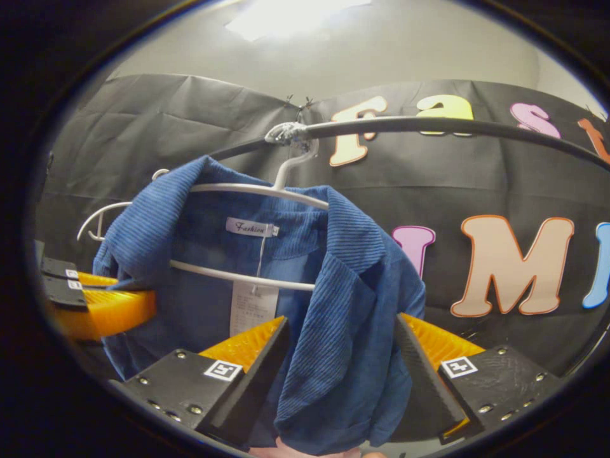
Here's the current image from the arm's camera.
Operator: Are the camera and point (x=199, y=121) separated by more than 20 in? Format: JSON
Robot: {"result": true}
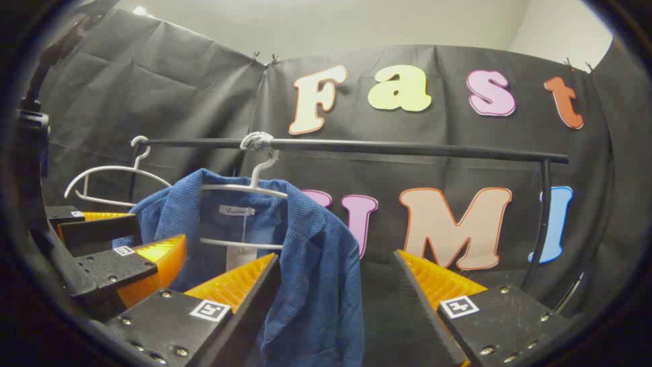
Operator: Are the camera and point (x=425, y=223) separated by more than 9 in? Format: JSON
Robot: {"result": true}
